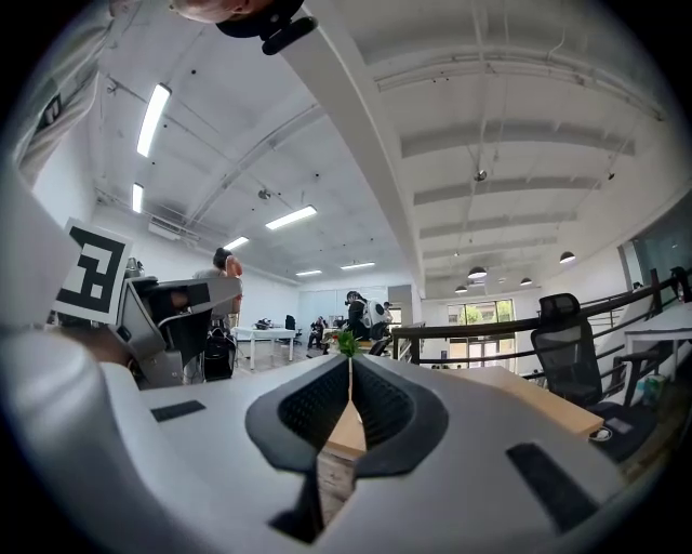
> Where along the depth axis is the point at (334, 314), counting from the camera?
Roughly 645 centimeters
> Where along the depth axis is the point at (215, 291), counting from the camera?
Roughly 14 centimeters
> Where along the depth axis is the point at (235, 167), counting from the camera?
Roughly 221 centimeters
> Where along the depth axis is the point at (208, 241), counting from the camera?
Roughly 467 centimeters
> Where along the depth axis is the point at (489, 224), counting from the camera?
Roughly 389 centimeters
